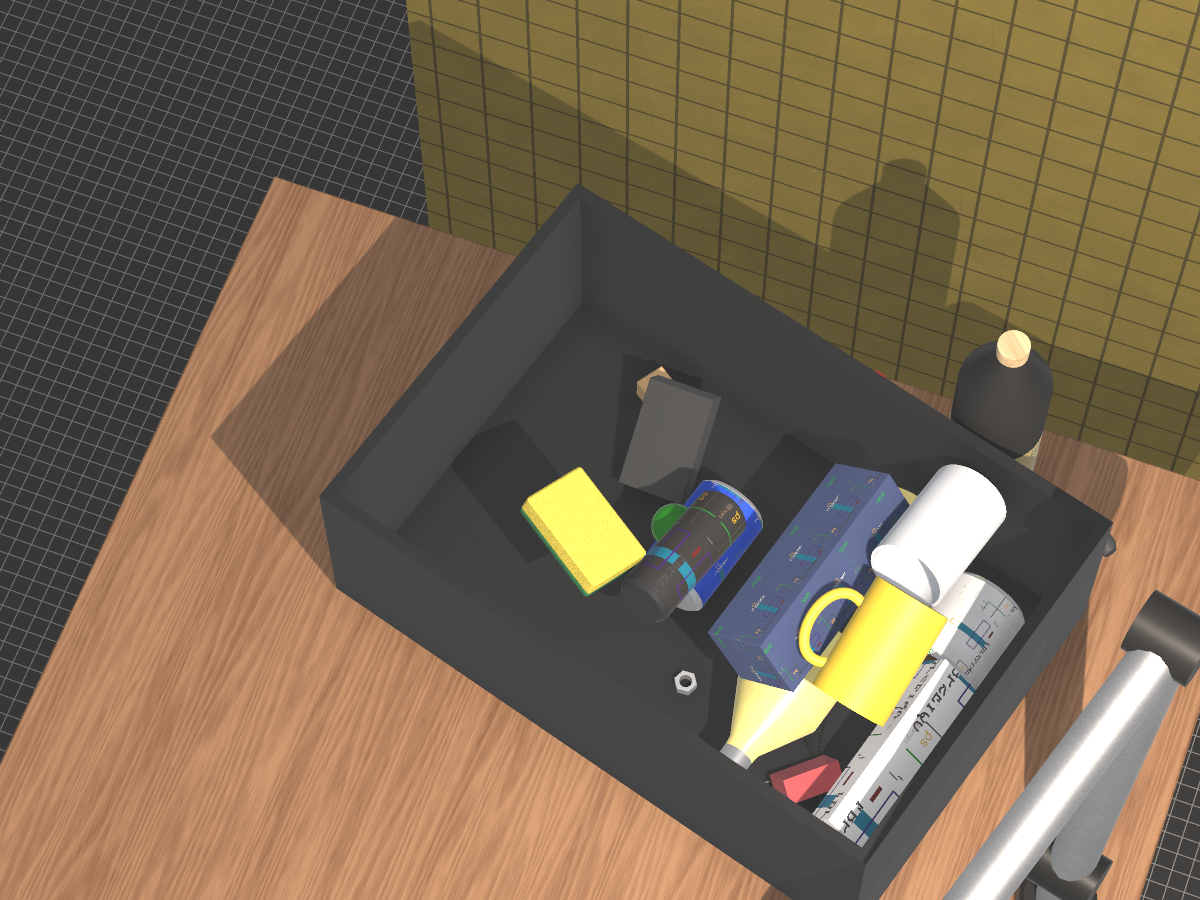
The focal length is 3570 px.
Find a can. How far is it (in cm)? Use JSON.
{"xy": [683, 556], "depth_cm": 328.3}
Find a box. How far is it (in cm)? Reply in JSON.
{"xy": [895, 751], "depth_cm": 324.0}
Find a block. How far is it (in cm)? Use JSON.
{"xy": [807, 778], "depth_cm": 331.3}
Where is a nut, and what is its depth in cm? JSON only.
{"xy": [688, 677], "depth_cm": 339.8}
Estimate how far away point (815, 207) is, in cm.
405.0
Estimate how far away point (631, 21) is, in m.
3.834
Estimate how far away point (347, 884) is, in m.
3.323
